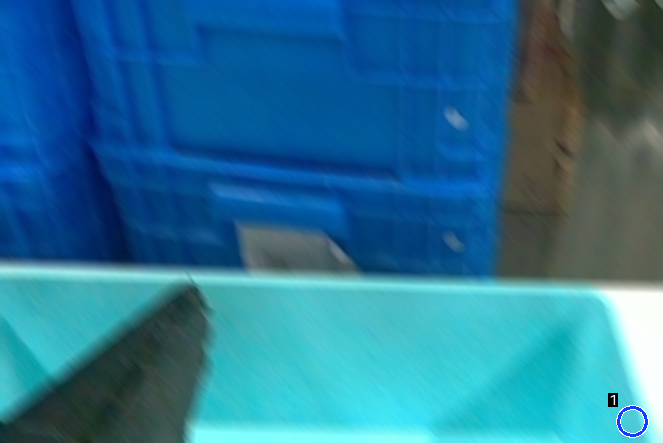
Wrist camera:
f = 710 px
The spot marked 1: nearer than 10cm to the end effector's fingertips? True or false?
False
